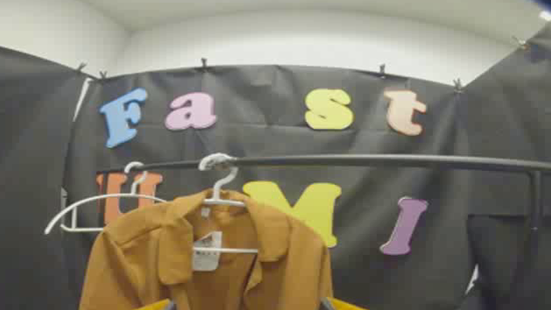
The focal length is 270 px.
<question>The point at (166, 218) is it farther from camera than the brown shirt located at (216, 293)?</question>
<answer>no</answer>
<question>Any idea how far the brown shirt located at (216, 293) is from the point at (346, 176)? A rough figure will do.</question>
<answer>about 684 millimetres</answer>
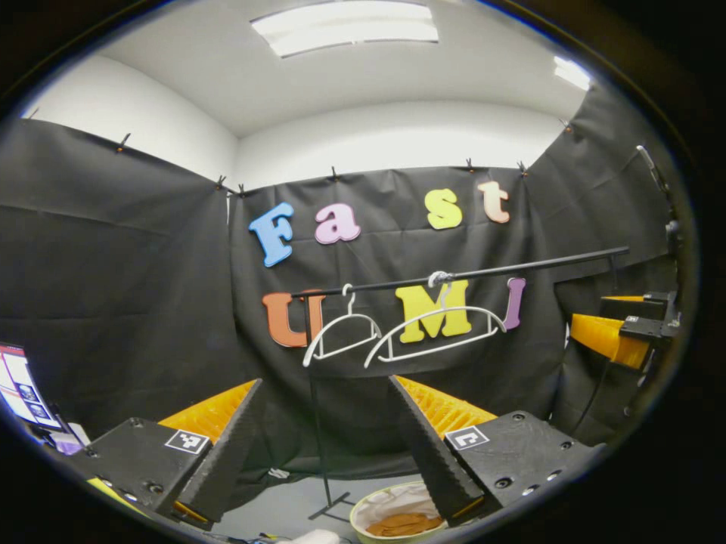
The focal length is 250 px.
<question>The point at (280, 97) is it farther from camera than the point at (327, 216)?</question>
<answer>yes</answer>
<question>Any idea how far the point at (478, 431) is from the point at (284, 344)? A rough figure will do.</question>
<answer>about 1028 millimetres</answer>
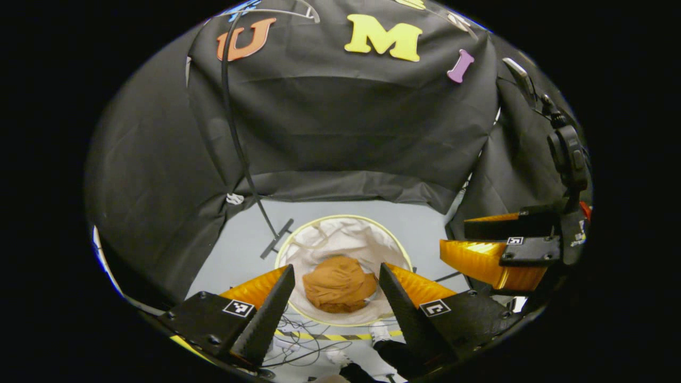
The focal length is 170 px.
<question>The point at (434, 311) is it farther from camera than the point at (398, 205)?</question>
<answer>no</answer>
<question>Any idea how far the point at (362, 190) is from the point at (285, 178)? A rough figure will do.</question>
<answer>about 475 millimetres</answer>
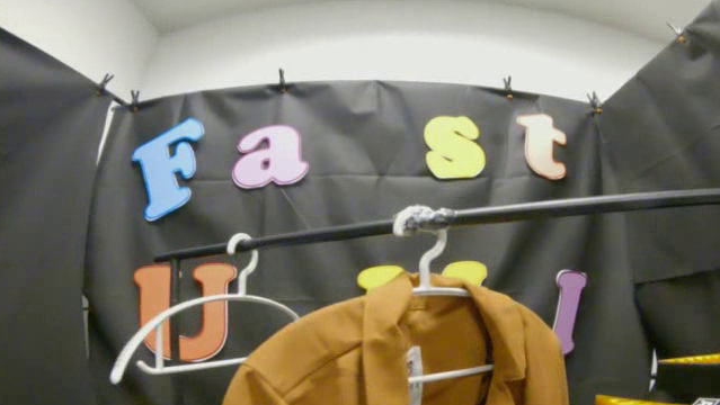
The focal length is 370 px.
<question>The point at (352, 50) is it farther from camera than the black rail located at (587, 207)?</question>
<answer>yes</answer>
<question>Any idea how far the black rail located at (587, 207) is from the point at (154, 21)? A rough figure will do.</question>
<answer>about 2284 millimetres</answer>
